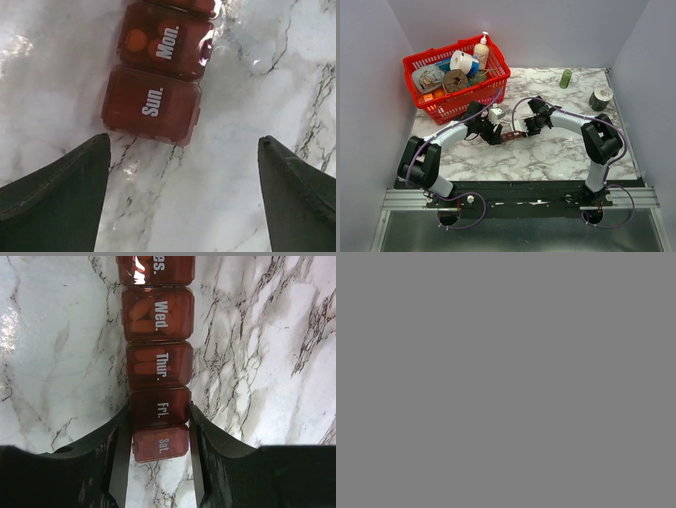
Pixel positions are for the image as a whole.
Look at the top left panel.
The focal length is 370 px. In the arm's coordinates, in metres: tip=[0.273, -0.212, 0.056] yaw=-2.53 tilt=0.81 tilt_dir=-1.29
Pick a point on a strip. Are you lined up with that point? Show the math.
Strip: at (168, 45)
Going straight down, the gripper lands at: (175, 136)
Error right in the picture ~ -0.002 m
Error up in the picture ~ 0.039 m
Picture right, in the arm's axes = (cos(yaw), sin(yaw)) = (cos(-2.53), sin(-2.53)) = (-0.819, -0.574)
Picture up, in the arm's axes = (-sin(yaw), cos(yaw)) = (0.574, -0.819)
Move = error right * picture right + error up * picture up = -0.002 * (-0.819, -0.574) + 0.039 * (0.574, -0.819) = (0.024, -0.031) m
New position = tip + move = (0.273, -0.212) + (0.024, -0.031) = (0.297, -0.243) m
Length of the move = sqrt(0.024**2 + (-0.031)**2) = 0.039 m
Lined up (within 0.02 m)? 0.039 >= 0.02, so no
